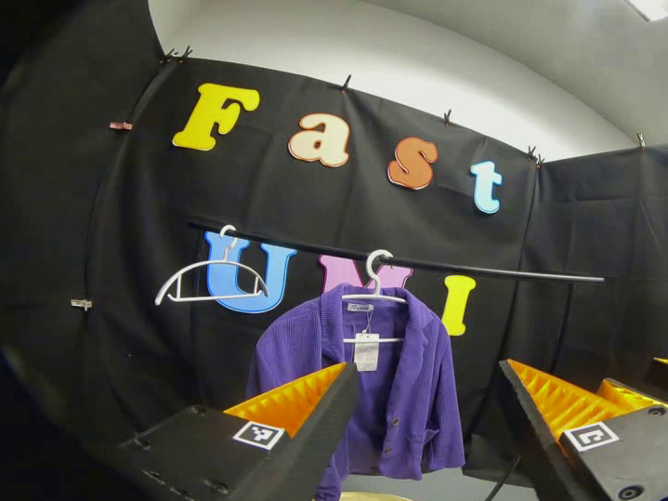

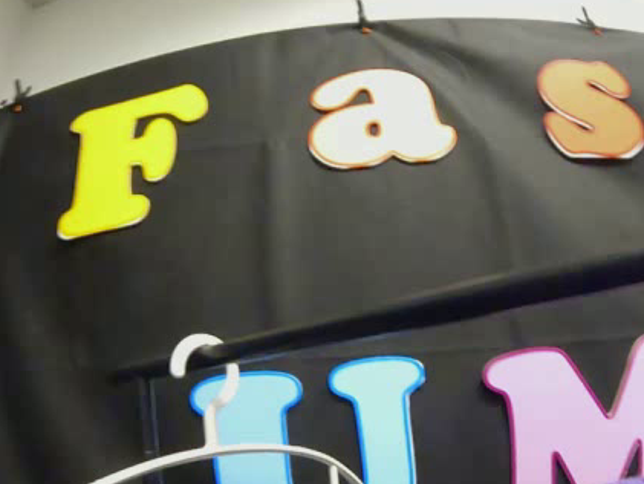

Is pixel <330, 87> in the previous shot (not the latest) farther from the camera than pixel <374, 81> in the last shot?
yes
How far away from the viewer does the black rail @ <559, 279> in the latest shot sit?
19.3 centimetres
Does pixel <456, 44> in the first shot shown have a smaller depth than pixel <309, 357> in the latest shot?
no
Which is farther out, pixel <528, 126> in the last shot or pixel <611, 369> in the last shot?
pixel <528, 126> in the last shot
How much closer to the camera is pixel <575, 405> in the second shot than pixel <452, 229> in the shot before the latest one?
56.5 centimetres
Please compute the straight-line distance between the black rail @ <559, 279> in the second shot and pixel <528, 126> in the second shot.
66.7 centimetres
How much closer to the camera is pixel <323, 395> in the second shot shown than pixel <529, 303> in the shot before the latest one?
52.2 centimetres
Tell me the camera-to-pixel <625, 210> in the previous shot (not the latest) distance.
67.1 centimetres
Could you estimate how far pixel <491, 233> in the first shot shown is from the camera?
116.7 centimetres
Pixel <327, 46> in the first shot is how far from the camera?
138.0 centimetres
